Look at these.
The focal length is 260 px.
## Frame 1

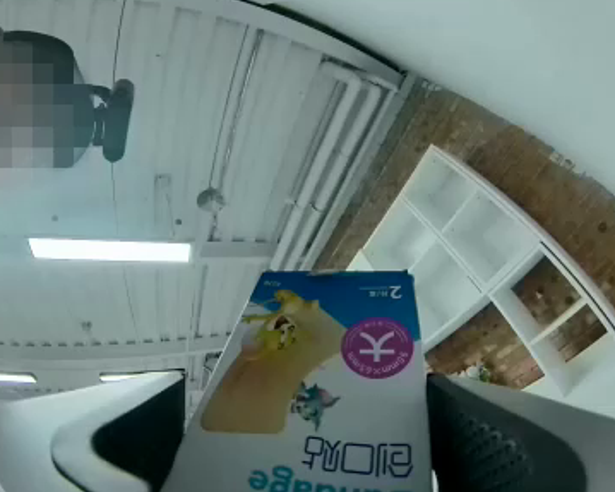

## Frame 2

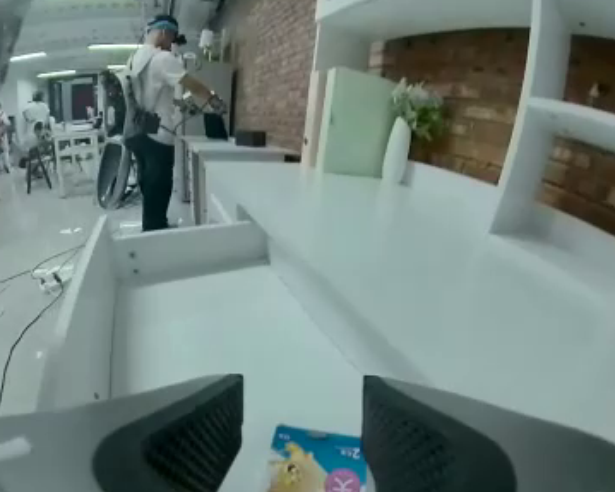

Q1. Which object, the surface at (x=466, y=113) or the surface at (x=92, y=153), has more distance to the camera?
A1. surface at (x=92, y=153)

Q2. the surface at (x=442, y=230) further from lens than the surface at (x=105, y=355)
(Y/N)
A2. Y

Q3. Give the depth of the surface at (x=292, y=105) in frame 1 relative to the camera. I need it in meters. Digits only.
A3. 1.84

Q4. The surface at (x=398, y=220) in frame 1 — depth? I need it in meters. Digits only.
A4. 1.49

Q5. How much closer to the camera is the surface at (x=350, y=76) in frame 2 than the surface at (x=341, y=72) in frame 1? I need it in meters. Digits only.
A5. 0.83

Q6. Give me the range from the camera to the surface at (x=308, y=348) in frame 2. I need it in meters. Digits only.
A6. 0.34

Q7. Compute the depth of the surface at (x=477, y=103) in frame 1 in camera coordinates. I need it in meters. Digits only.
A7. 1.21

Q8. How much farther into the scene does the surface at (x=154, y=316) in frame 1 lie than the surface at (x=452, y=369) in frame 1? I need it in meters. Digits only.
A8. 1.80

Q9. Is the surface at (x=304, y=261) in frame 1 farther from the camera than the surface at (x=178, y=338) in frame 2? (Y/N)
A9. Y

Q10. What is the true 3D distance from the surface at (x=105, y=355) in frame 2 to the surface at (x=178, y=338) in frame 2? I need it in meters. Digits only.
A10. 0.10

